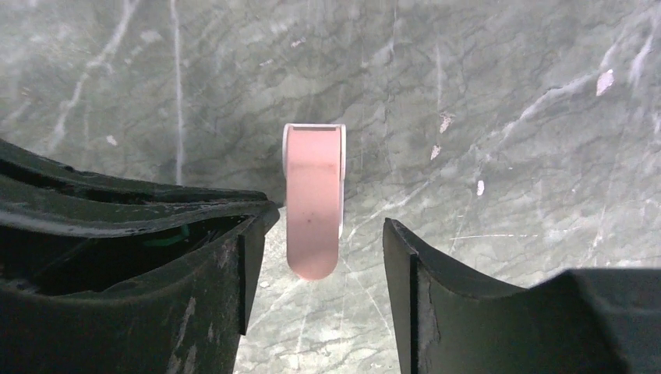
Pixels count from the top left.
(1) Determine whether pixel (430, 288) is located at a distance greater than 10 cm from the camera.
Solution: no
